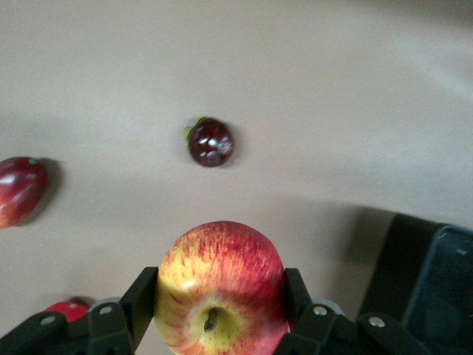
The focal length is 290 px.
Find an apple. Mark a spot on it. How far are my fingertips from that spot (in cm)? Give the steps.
Where the fingertips would meet: at (220, 289), depth ~ 16.4 cm
Apple: at (219, 301), depth ~ 13.0 cm
Forward = object depth - fingertip depth = 13.0 - 16.4 = -3.4 cm
Right of the fingertips ~ 0.1 cm
Down from the fingertips ~ -0.7 cm
Straight-line distance = sqrt(forward**2 + right**2 + down**2) = sqrt((-3.4)**2 + 0.1**2 + (-0.7)**2) = 3.5 cm
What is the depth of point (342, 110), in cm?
37.7
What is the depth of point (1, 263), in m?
0.420
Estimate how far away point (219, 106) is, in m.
0.383
